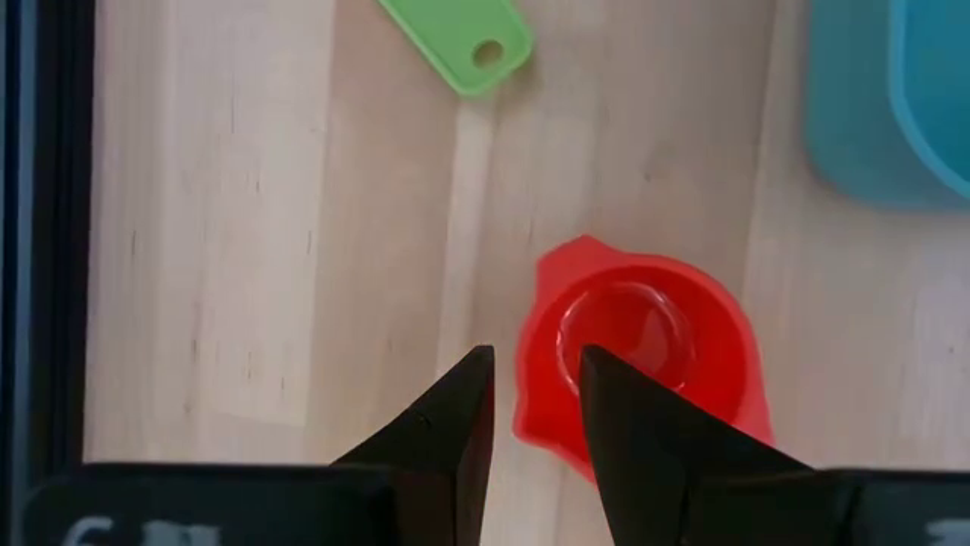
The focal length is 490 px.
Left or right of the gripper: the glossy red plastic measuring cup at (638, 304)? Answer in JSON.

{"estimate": "right"}

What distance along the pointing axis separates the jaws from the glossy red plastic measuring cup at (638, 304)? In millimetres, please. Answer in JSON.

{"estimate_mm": 41}

